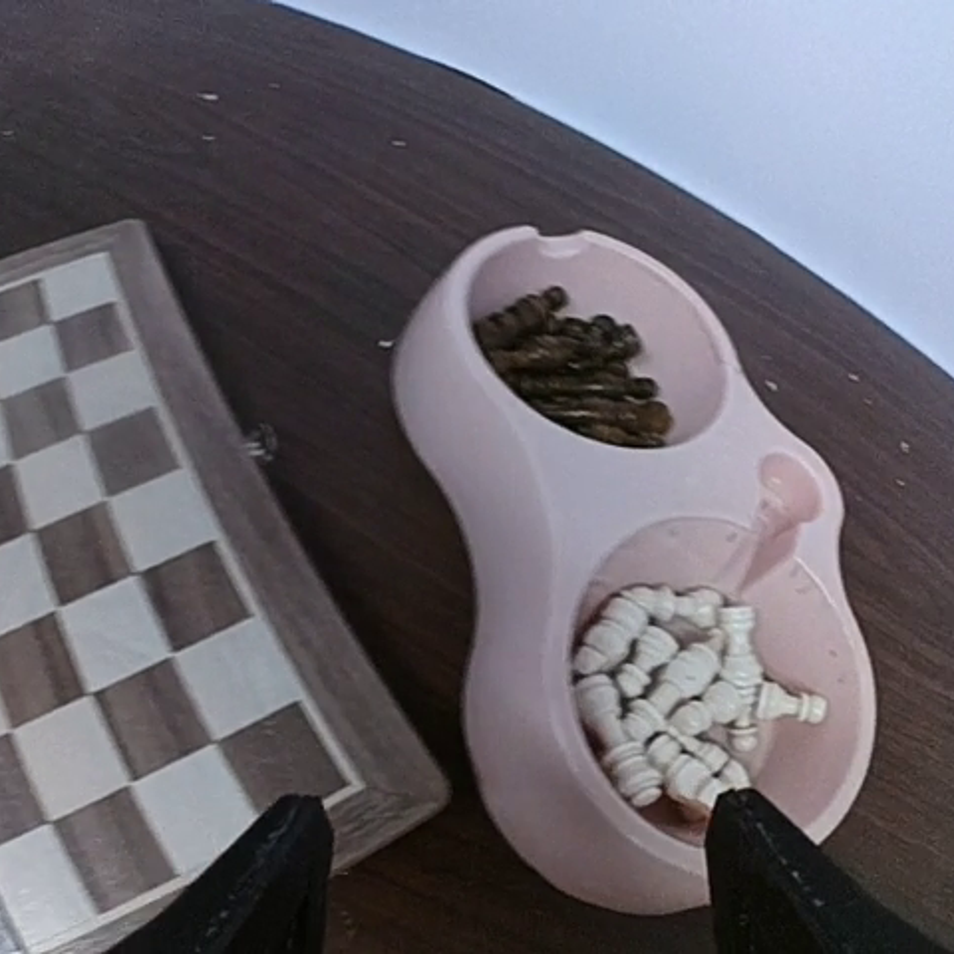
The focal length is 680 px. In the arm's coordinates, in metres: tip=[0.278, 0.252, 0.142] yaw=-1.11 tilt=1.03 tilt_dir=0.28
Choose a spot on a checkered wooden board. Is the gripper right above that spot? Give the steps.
Checkered wooden board: pixel (90, 704)
Spot straight below the gripper: (408, 853)
Gap right in the picture ~ -0.104 m
Gap up in the picture ~ 0.031 m
Picture right, in the arm's axes = (cos(yaw), sin(yaw)) = (cos(-1.11), sin(-1.11)) = (0.445, -0.896)
Picture up, in the arm's axes = (-sin(yaw), cos(yaw)) = (0.896, 0.445)
Move = gap right * picture right + gap up * picture up = -0.104 * (0.445, -0.896) + 0.031 * (0.896, 0.445) = (-0.019, 0.107) m
Goal = tip + move = (0.278, 0.252) + (-0.019, 0.107) = (0.259, 0.359) m
Length of the move = sqrt((-0.019)**2 + 0.107**2) = 0.109 m
Lined up (within 0.02 m)? 0.109 >= 0.02, so no
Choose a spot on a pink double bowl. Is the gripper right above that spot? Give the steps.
Pink double bowl: pixel (571, 517)
Spot straight below the gripper: (408, 853)
Gap right in the picture ~ 0.043 m
Gap up in the picture ~ 0.107 m
Picture right, in the arm's axes = (cos(yaw), sin(yaw)) = (cos(-1.11), sin(-1.11)) = (0.445, -0.896)
Picture up, in the arm's axes = (-sin(yaw), cos(yaw)) = (0.896, 0.445)
Move = gap right * picture right + gap up * picture up = 0.043 * (0.445, -0.896) + 0.107 * (0.896, 0.445) = (0.115, 0.009) m
Goal = tip + move = (0.278, 0.252) + (0.115, 0.009) = (0.393, 0.261) m
Length of the move = sqrt(0.115**2 + 0.009**2) = 0.115 m
Lined up (within 0.02 m)? 0.115 >= 0.02, so no
